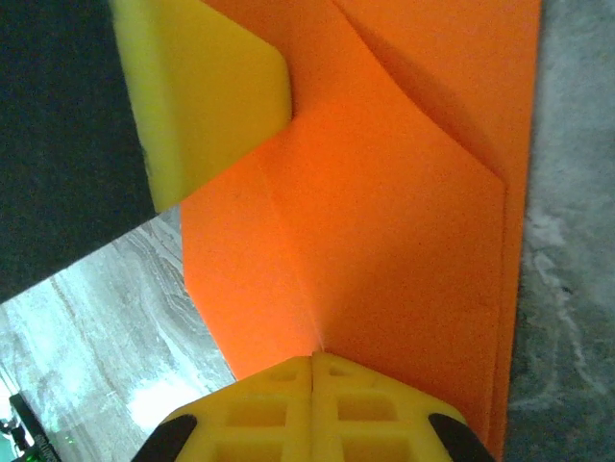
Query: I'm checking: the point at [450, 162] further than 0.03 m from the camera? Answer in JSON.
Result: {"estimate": true}
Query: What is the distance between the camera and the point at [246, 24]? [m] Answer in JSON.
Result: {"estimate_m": 0.083}
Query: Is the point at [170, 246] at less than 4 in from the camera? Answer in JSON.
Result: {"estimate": false}
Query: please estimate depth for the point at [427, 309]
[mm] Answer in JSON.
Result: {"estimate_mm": 71}
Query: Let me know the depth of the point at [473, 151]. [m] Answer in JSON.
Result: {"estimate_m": 0.060}
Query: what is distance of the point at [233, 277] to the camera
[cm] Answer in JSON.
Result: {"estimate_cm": 10.7}
